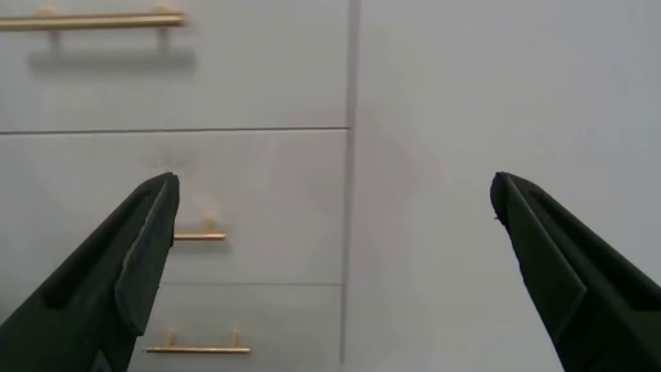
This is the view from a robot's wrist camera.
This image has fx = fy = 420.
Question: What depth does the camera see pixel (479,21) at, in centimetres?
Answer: 34.9cm

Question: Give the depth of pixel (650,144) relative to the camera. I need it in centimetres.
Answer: 44.6cm

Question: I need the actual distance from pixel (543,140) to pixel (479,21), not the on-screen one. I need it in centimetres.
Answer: 15.3cm

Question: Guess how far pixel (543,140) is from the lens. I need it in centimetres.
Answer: 43.3cm

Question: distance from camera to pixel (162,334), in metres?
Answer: 0.635m

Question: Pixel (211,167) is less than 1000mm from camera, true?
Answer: yes

